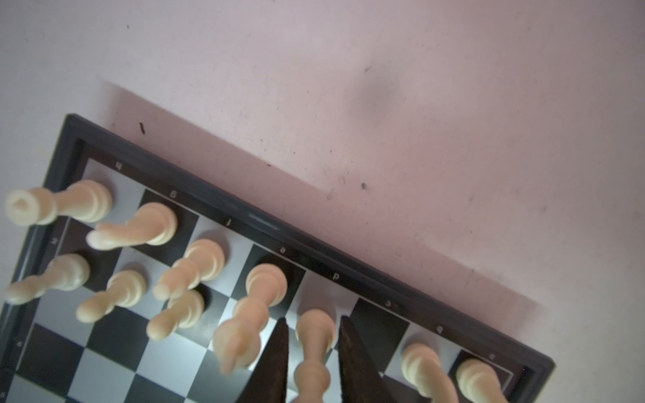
1. Mirror this picture across its vertical midline: is the white pawn at column 66, row 274 now left or right of centre? Format: JSON
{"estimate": "right"}
2. Moving sideways at a steady speed, the chessboard at column 68, row 360 would exit the picture quickest by heading which way, left or right? Format: JSON
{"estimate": "left"}
3. To slide the white pawn at column 66, row 274 to the horizontal centre of the photo, which way should it move, right or left? Format: JSON
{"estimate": "right"}
